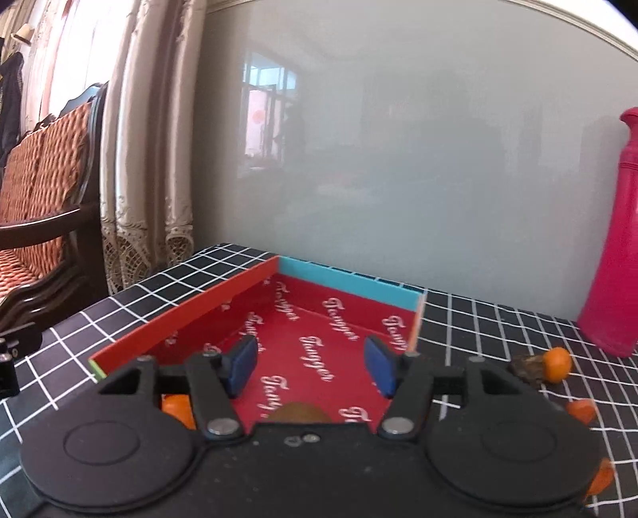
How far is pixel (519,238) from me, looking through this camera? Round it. Close to 38cm.
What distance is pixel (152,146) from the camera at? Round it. 48cm or so.
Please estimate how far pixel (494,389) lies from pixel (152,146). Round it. That's roughly 61cm.
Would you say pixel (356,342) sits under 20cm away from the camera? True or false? false
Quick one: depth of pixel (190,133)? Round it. Roughly 49cm.
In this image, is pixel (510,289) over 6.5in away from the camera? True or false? true
